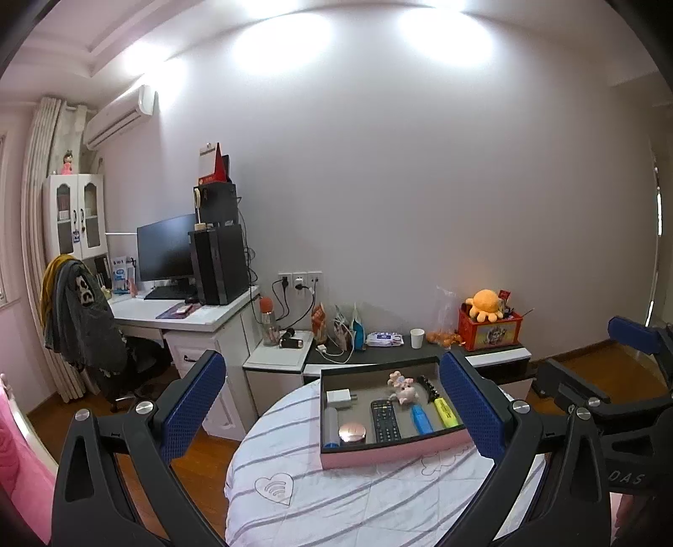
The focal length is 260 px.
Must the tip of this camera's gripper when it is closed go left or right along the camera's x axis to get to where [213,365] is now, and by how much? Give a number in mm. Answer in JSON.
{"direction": "left", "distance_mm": 49}

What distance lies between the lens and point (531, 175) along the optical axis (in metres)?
1.101

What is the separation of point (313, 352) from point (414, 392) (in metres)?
0.890

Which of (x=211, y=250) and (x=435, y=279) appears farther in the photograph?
(x=435, y=279)

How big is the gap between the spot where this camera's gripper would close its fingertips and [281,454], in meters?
0.384

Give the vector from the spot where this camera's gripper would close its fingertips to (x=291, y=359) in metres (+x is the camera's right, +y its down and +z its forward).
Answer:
(-0.187, 0.365, 1.079)

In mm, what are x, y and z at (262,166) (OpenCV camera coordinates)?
(-373, -610, 1308)

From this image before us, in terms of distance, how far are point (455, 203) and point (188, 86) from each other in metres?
1.888

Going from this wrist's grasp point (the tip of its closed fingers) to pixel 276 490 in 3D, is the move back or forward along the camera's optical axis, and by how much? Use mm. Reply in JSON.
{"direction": "forward", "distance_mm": 166}

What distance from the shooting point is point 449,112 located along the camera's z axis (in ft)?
3.614

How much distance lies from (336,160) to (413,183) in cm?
41.6

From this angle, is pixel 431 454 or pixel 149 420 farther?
pixel 431 454

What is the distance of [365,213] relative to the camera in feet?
4.263

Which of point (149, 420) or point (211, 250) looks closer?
point (149, 420)

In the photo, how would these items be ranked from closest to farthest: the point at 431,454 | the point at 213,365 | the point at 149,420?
1. the point at 149,420
2. the point at 213,365
3. the point at 431,454

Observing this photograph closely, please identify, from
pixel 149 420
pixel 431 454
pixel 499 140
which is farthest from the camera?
pixel 499 140

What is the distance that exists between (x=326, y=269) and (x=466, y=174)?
932 millimetres

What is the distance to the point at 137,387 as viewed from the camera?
3.559 feet

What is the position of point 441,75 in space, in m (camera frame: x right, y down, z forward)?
(0.633, -1.154, 1.044)

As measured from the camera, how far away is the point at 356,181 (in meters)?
1.267

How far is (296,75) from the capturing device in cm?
115.7

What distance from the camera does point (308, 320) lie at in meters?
1.464

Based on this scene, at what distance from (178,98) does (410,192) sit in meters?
1.678

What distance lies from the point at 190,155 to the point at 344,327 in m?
1.408

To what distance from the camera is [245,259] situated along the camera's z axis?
1.364m

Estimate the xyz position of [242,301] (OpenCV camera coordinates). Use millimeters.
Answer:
(-438, 120, 1242)

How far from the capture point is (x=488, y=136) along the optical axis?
3.597 feet
